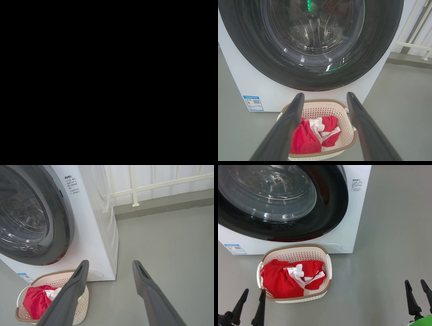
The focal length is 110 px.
### the surface at (410, 111) further than 400 mm from cam
(yes/no)
yes

### depth check: the surface at (231, 101) vs the surface at (295, 49), which is farther
the surface at (231, 101)

### What's the range from the camera to the cream basket near (348, 124) in mm?
452 mm

### Need the closer of the surface at (285, 101) and the white washing machine near (249, 84) to the camera.
the white washing machine near (249, 84)

### Camera distance of the surface at (400, 124) in mm?
661 mm

### the depth at the surface at (386, 9) in mm?
306 mm

